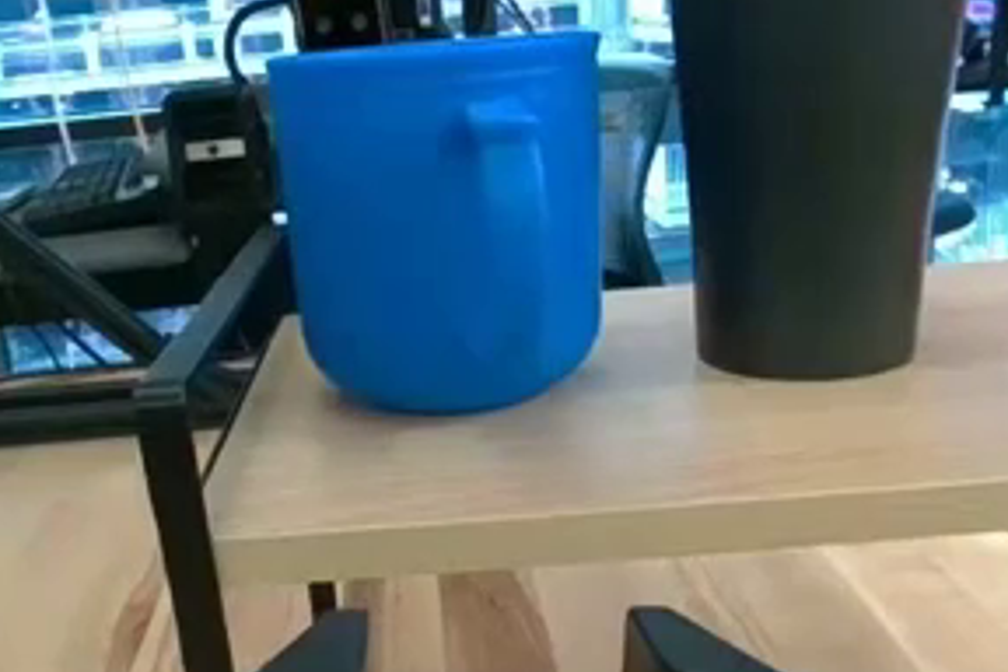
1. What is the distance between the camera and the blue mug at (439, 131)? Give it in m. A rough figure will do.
0.26 metres
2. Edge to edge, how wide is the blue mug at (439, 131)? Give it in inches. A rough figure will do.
3 inches
